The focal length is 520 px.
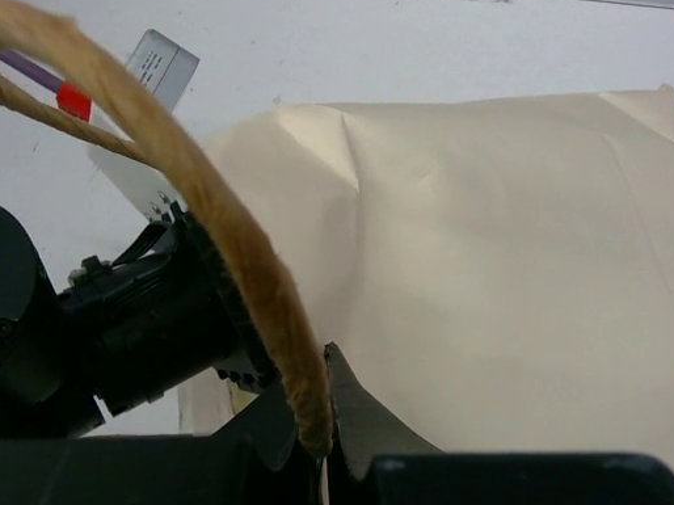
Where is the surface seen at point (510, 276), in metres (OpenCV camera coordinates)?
(0.127, 0.018, 0.381)

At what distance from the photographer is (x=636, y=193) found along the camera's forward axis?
1.310 ft

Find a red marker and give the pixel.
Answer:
(75,102)

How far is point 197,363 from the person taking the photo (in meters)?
0.21

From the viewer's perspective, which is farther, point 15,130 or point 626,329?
point 15,130

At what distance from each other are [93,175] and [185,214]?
38.4 centimetres

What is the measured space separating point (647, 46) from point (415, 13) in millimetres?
210

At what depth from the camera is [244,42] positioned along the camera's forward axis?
552mm

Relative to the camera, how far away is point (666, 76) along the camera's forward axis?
17.62 inches

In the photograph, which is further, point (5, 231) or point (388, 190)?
point (388, 190)

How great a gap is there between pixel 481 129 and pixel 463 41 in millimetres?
118

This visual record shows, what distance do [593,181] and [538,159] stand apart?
44mm

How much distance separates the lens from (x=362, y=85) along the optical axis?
1.653 feet

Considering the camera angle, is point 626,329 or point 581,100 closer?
point 626,329

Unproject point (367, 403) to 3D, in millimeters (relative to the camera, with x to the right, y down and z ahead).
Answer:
(6, 30, 100)

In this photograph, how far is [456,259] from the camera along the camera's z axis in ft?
1.27

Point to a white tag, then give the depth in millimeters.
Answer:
(163, 58), 206 millimeters

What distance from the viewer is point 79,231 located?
1.672 ft

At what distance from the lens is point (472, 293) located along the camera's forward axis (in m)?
0.38
